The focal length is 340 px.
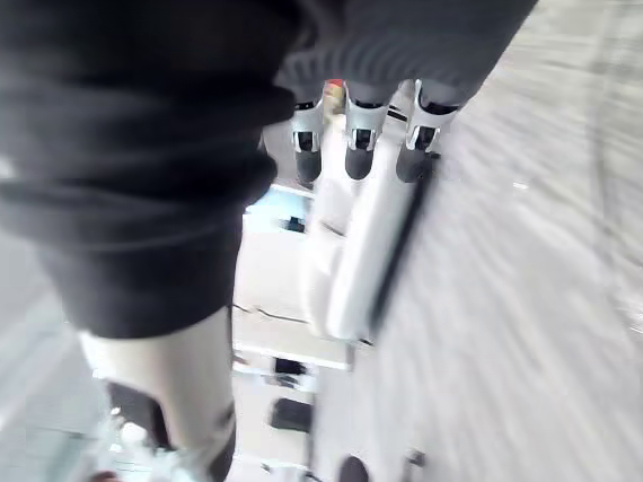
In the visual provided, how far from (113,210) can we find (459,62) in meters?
0.09

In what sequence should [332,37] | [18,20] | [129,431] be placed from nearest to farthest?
[18,20]
[332,37]
[129,431]

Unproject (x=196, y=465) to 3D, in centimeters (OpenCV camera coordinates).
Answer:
(-4.7, 8.5, 12.6)

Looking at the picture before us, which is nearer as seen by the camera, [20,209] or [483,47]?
[20,209]

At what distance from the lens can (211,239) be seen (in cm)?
7.4

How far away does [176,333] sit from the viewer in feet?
0.27

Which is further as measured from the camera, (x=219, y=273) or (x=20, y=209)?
(x=219, y=273)

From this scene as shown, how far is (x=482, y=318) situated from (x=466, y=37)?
1.09 m

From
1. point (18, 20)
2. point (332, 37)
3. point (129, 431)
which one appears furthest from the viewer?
point (129, 431)

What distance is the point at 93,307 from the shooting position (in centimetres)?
7.4

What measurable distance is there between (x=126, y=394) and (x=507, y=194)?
1.18m

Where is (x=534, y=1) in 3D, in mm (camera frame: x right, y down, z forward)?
(46, -52, 76)

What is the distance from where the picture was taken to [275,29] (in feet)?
0.18

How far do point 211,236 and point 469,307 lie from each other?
1168 millimetres

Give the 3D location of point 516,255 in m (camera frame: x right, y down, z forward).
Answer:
(0.533, 0.041, 0.970)

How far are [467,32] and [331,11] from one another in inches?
1.34

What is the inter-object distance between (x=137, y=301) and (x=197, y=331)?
17 millimetres

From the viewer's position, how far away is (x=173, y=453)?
0.12 meters

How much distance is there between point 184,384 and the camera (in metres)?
0.09

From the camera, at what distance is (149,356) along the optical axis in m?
0.08

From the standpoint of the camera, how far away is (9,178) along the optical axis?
0.06 meters

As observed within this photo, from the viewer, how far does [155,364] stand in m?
0.09
